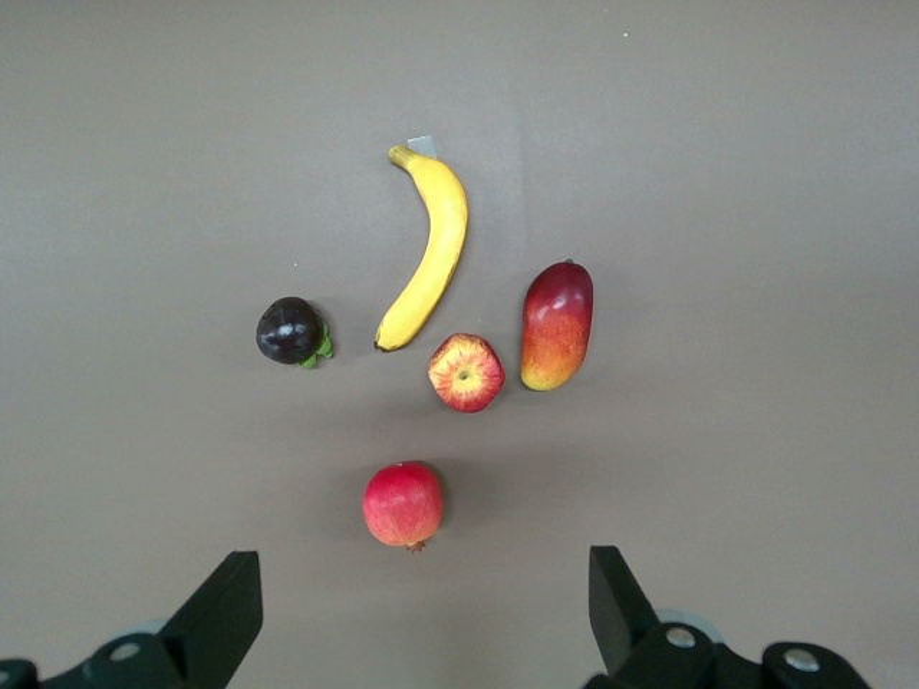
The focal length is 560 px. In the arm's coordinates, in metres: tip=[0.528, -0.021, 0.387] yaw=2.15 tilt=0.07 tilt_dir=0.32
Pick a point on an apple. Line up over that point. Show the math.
Apple: pixel (464, 366)
Where the gripper would land: (459, 362)
Offset right in the image ~ 0.005 m
Offset up in the image ~ -0.006 m
Image right, in the arm's axes = (cos(yaw), sin(yaw)) = (cos(2.15), sin(2.15)) = (-0.547, 0.837)
Image up, in the arm's axes = (-sin(yaw), cos(yaw)) = (-0.837, -0.547)
Move = offset right * image right + offset up * image up = 0.005 * (-0.547, 0.837) + (-0.006) * (-0.837, -0.547) = (0.002, 0.007) m
New position = tip + move = (0.528, -0.021) + (0.002, 0.007) = (0.530, -0.014) m
Length of the move = sqrt(0.002**2 + 0.007**2) = 0.007 m
Lined up to begin with (within 0.02 m)? 0.007 < 0.02, so yes
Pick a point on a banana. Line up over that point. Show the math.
Banana: pixel (441, 193)
Where the gripper would land: (459, 362)
Offset right in the image ~ -0.014 m
Offset up in the image ~ 0.149 m
Image right, in the arm's axes = (cos(yaw), sin(yaw)) = (cos(2.15), sin(2.15)) = (-0.547, 0.837)
Image up, in the arm's axes = (-sin(yaw), cos(yaw)) = (-0.837, -0.547)
Move = offset right * image right + offset up * image up = -0.014 * (-0.547, 0.837) + 0.149 * (-0.837, -0.547) = (-0.117, -0.093) m
New position = tip + move = (0.528, -0.021) + (-0.117, -0.093) = (0.411, -0.114) m
Length of the move = sqrt((-0.117)**2 + (-0.093)**2) = 0.149 m
Lined up to begin with (within 0.02 m)? 0.149 >= 0.02, so no
